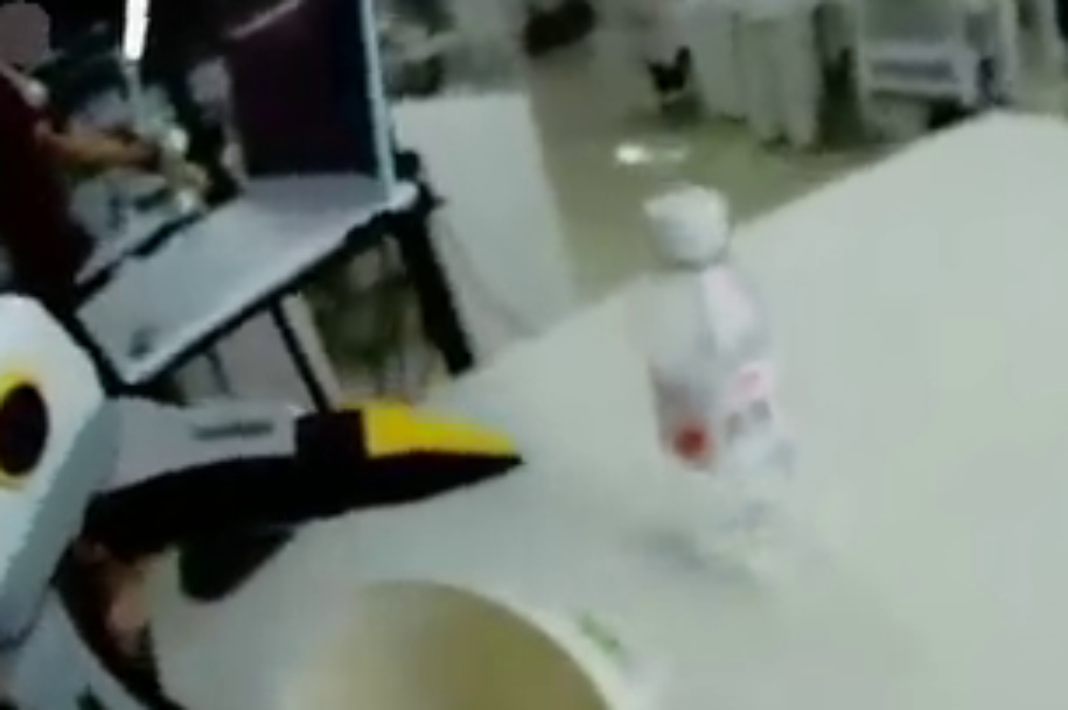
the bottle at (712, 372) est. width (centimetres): 5.2
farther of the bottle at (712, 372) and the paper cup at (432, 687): bottle
